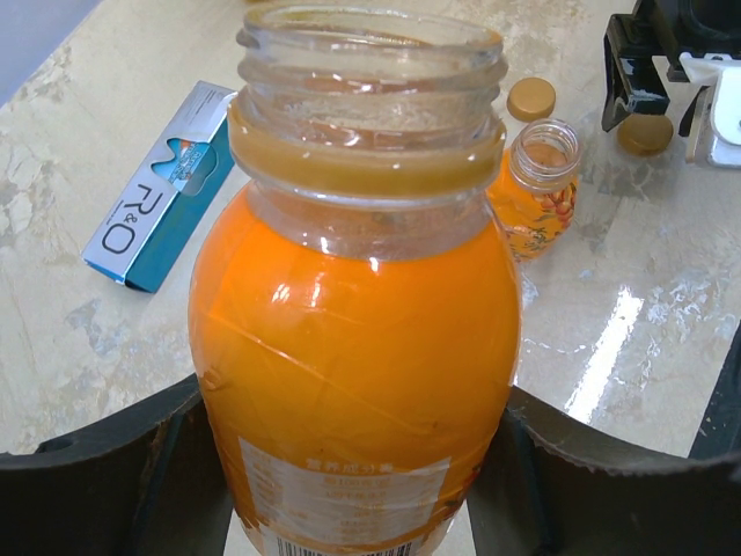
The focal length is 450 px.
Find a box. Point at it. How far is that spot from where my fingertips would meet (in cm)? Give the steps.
Where the fingertips would meet: pixel (352, 356), depth ≈ 14.8 cm
Box: pixel (137, 243), depth ≈ 35.4 cm
Ahead = object depth - fingertip depth = 35.4 - 14.8 = 20.6 cm
Right of the fingertips ≈ -18.2 cm
Down from the fingertips ≈ -5.4 cm
Distance = sqrt(ahead^2 + right^2 + down^2) = sqrt(20.6^2 + (-18.2)^2 + (-5.4)^2) = 28.0 cm
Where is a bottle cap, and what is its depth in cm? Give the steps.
Position in the image: (530, 101)
Opposite edges: (507, 100), (555, 100)
Size in the image = 555 - 507 = 48 px
Actual size ≈ 4.0 cm
Distance from the camera = focal length * actual size / size in the image = 450 * 4.0 / 48 = 37.5 cm
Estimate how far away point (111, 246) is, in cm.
35.6
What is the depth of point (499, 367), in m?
0.081
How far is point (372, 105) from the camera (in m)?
0.060
